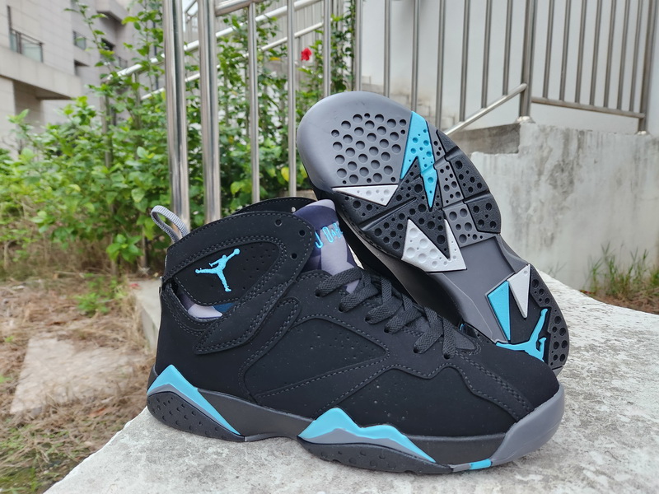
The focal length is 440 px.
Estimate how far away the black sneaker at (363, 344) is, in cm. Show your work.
Opposite edges: (147, 383), (562, 388)
Physical size across the view: about 29.1 cm
Apparent size = sqrt((562 - 147)^2 + (388 - 383)^2) = 415 px
Depth = focal length * physical size / apparent size = 440 * 29.1 / 415 = 30.9 cm
